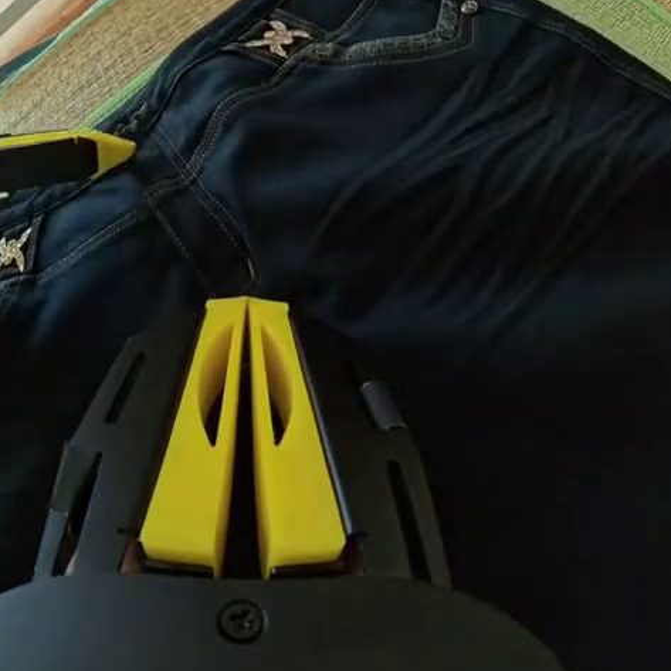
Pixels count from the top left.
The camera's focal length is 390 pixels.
- Please estimate how far the point at column 10, row 529 lies from the point at column 382, row 314. [inches]
- Approximately 8.4 inches
- How far is the point at column 268, row 209 from where the picture was taken in inches?
- Approximately 6.4 inches
- Camera-to-point at column 361, row 630 range in inches?
- Approximately 1.8 inches
- Give the depth of the point at column 382, row 314 relative to the camera. [inches]
- Approximately 5.6 inches
